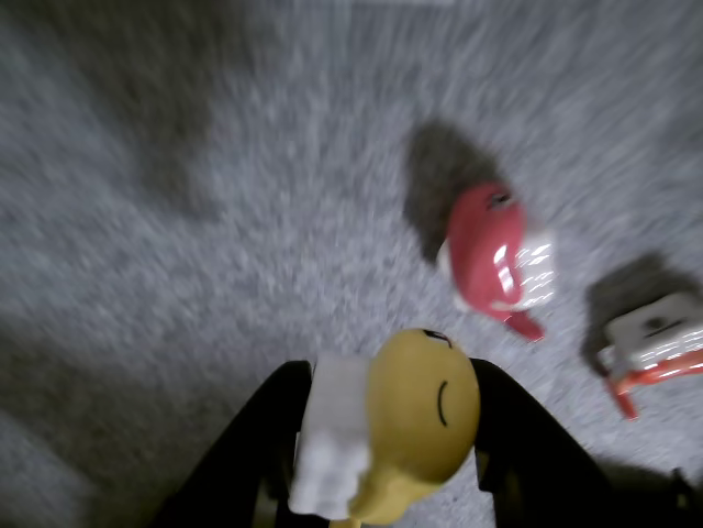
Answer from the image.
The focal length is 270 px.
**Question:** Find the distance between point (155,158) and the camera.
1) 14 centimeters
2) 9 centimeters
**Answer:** 1) 14 centimeters

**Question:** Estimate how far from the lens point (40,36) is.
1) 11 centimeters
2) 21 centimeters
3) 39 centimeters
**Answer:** 1) 11 centimeters

